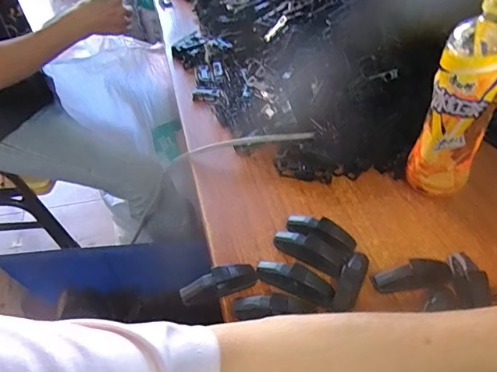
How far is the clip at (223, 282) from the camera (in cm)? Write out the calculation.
Edges: (179, 297), (255, 270)
Physical size: about 7.5 cm
Size in the image = sqrt((255 - 179)^2 + (297 - 270)^2) = 81 px
Focal length: about 440 px
Distance from the camera = focal length * physical size / size in the image = 440 * 7.5 / 81 = 40.7 cm
